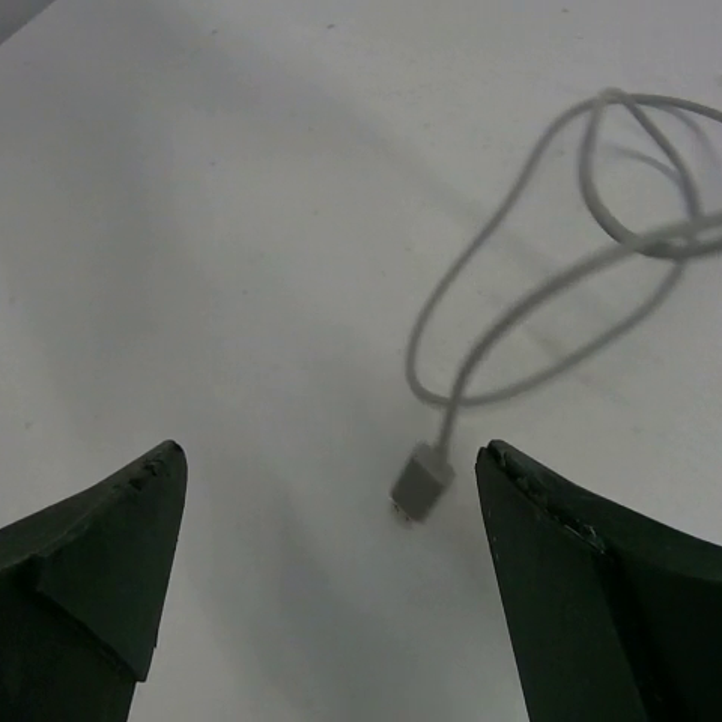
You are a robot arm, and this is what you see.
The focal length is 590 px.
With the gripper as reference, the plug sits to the right.
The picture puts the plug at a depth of 25.1 centimeters.
